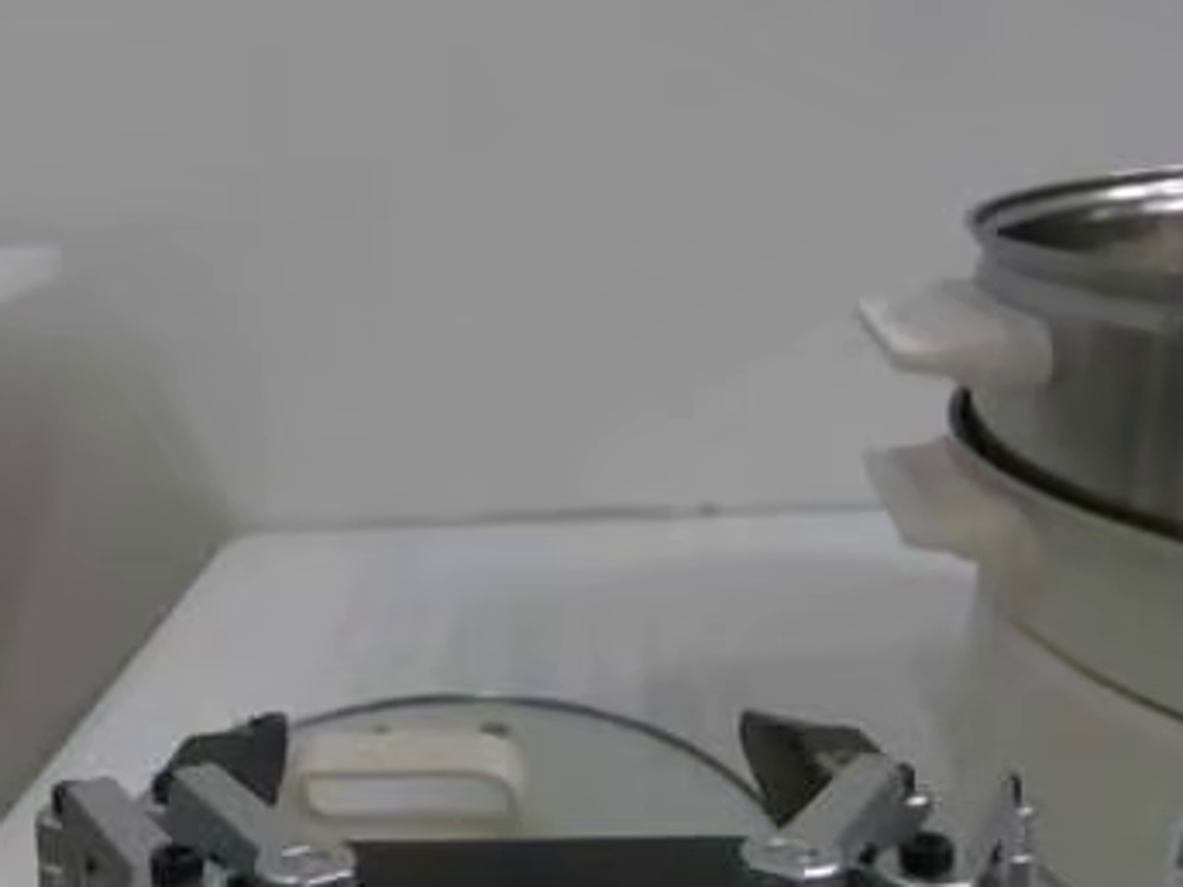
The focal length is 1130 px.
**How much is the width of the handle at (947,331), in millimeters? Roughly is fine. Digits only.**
52

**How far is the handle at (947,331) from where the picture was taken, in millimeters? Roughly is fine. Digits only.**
358

